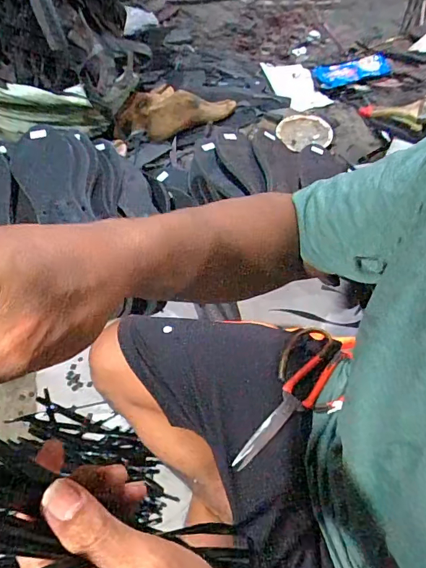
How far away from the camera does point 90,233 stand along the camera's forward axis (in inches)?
8.17

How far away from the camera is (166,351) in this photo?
0.568 metres

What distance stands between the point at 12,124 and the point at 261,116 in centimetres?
58.2

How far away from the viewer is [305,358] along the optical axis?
1.853 ft

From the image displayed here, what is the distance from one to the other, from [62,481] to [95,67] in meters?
0.938

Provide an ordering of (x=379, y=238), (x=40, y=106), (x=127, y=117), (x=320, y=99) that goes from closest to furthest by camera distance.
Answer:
(x=379, y=238) < (x=40, y=106) < (x=127, y=117) < (x=320, y=99)

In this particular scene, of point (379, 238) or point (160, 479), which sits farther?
point (160, 479)

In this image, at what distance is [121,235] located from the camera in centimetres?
21.8

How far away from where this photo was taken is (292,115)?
3.494 ft

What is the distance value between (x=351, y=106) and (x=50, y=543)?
1138 mm

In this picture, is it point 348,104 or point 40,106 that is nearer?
point 40,106

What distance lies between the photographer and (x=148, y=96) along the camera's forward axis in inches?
41.42

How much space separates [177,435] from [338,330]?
35.6cm

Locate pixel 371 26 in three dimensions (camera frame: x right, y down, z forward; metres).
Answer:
(0.474, -0.769, 1.267)

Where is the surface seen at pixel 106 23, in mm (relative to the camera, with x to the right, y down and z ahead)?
(-252, -616, 1004)

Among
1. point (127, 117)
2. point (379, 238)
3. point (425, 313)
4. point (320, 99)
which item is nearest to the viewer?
point (425, 313)

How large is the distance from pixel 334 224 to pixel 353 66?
1.064 meters

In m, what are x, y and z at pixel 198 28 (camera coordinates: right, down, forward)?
(-0.045, -0.798, 1.324)

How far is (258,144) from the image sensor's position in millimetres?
777

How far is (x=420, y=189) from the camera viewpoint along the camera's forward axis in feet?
0.927

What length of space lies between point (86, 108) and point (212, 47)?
0.541 metres

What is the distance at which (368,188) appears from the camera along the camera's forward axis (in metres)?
0.319

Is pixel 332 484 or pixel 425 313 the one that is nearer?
pixel 425 313
